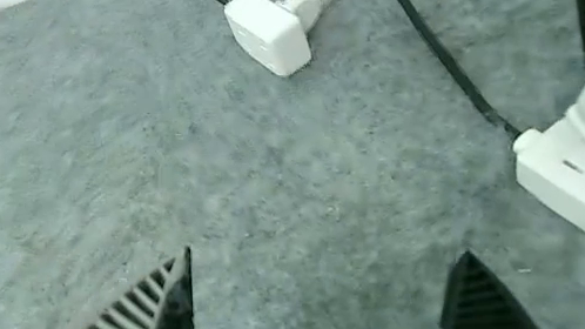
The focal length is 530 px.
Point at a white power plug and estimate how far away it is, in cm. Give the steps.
Location: (270, 28)
Edges: (282, 1), (293, 73)
Apparent span = sqrt((293 - 282)^2 + (73 - 1)^2) = 73 px
Real span ≈ 3.8 cm
Distance from the camera = focal length * real span / apparent span = 530 * 3.8 / 73 = 27.6 cm
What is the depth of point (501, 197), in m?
0.207
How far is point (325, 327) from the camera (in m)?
0.204
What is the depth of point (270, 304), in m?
0.216
